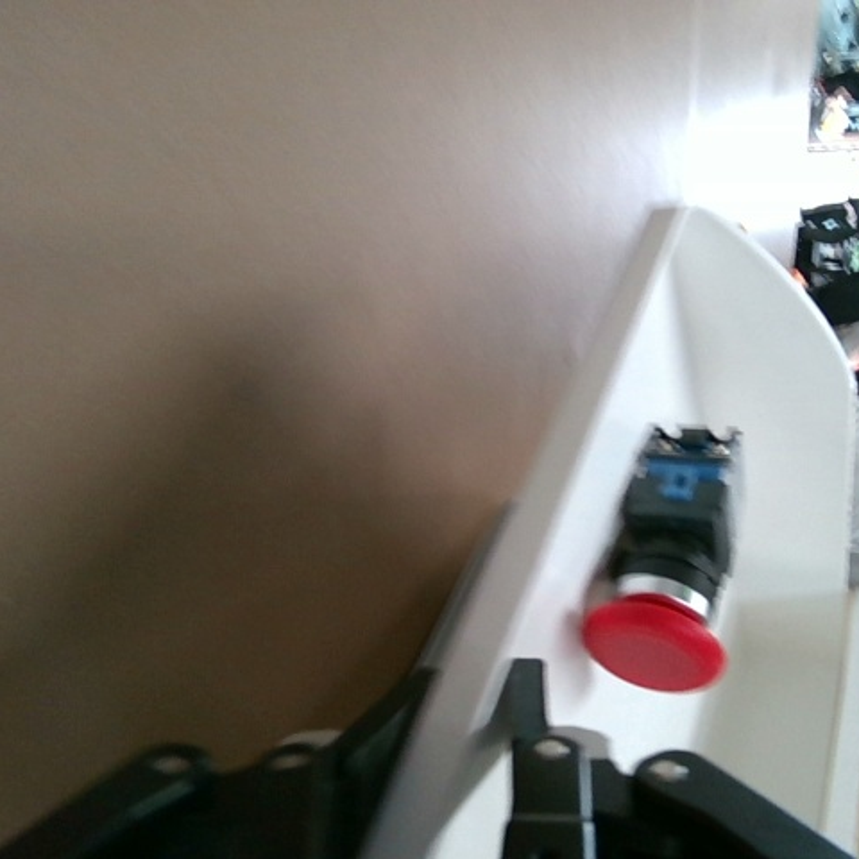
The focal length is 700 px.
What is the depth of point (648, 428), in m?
0.23
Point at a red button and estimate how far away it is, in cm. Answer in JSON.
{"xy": [648, 639], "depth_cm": 17.9}
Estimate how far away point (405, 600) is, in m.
0.36
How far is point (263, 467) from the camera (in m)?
0.27
